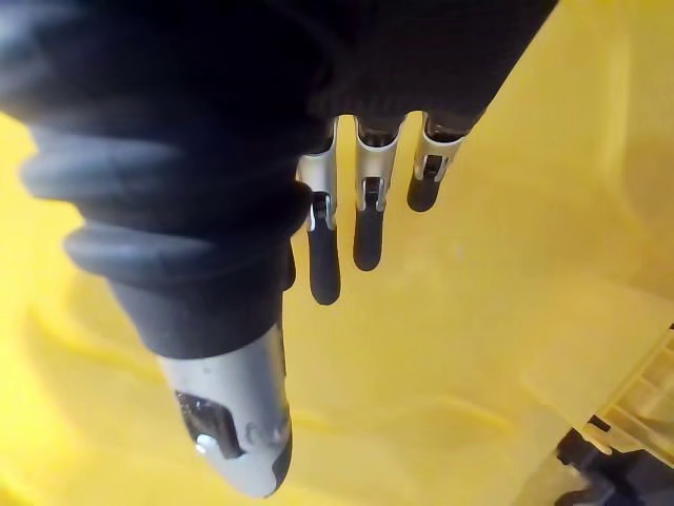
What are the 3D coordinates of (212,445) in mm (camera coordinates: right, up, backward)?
(-23, -36, -63)

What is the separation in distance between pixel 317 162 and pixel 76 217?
0.119m

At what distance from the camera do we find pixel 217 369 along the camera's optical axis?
0.055 m

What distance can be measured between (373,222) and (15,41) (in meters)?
0.129

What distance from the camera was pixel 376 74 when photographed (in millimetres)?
62

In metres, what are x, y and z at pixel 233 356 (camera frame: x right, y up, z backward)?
(-0.016, -0.016, -0.055)

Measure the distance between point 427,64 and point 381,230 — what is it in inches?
3.94

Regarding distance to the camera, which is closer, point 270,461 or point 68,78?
point 68,78

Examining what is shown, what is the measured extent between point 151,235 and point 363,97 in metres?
0.051

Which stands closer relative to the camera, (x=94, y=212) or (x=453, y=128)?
(x=94, y=212)

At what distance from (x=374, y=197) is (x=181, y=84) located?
4.29 inches

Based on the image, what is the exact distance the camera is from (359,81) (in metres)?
0.063

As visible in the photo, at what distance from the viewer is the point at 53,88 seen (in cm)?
3.8

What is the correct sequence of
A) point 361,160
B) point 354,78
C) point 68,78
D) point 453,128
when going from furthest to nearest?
point 361,160, point 453,128, point 354,78, point 68,78

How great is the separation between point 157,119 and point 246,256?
0.070ft

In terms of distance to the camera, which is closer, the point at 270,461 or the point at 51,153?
the point at 51,153

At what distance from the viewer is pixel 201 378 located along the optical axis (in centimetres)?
5.5

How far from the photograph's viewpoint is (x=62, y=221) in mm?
149

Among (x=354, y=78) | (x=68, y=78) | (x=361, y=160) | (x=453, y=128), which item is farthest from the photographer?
(x=361, y=160)

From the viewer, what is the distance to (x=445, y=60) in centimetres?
6.0

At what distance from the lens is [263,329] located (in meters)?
0.057

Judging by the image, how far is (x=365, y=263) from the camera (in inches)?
6.36

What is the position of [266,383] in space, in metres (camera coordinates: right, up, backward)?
(-0.011, -0.023, -0.061)
